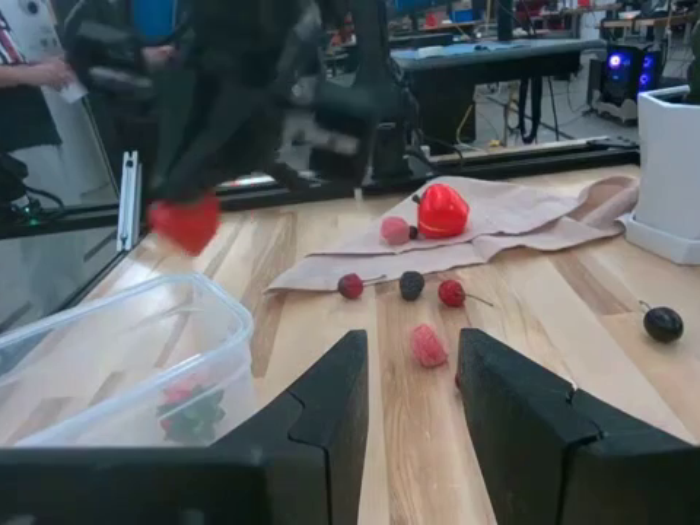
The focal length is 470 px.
Are my finger tips less than 5.2 inches off from the black berry @ (664, 325)? (yes/no)
=> no
